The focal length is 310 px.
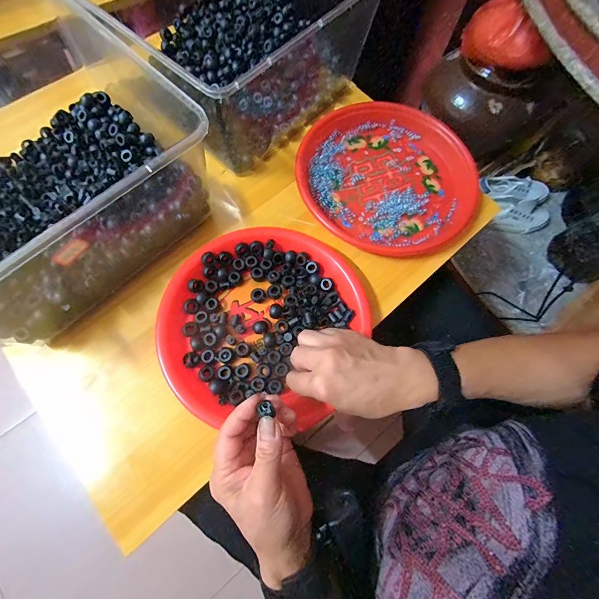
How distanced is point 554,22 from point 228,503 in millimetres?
788

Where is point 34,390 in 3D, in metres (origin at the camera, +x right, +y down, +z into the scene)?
(-0.294, 0.101, 0.339)

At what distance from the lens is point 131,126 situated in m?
0.383

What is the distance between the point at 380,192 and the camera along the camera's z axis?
1.387 feet

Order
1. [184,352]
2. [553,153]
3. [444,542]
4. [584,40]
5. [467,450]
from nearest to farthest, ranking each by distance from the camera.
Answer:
1. [444,542]
2. [467,450]
3. [184,352]
4. [584,40]
5. [553,153]

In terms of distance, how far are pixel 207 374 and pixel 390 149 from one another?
0.401 m

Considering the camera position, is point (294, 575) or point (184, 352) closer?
point (294, 575)

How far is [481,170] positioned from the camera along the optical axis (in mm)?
904

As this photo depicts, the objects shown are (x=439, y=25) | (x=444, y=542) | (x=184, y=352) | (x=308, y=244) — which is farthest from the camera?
(x=439, y=25)

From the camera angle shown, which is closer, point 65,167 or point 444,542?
point 444,542

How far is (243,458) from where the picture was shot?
0.257m

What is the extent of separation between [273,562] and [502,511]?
0.547ft

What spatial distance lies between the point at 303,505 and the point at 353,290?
220 millimetres

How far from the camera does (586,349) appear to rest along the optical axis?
0.268m

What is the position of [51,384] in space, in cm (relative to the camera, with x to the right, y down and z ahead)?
(-28.5, 9.8, 35.2)

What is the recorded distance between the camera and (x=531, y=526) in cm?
17.8

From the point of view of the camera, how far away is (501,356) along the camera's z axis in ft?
0.889

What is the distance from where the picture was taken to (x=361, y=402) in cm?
25.6

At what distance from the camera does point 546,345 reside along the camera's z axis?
11.06 inches

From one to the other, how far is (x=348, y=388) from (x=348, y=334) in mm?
56

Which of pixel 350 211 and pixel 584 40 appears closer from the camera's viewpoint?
pixel 350 211

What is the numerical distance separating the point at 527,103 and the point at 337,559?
1091 mm

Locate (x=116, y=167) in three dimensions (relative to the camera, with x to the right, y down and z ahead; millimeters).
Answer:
(-217, -156, 361)
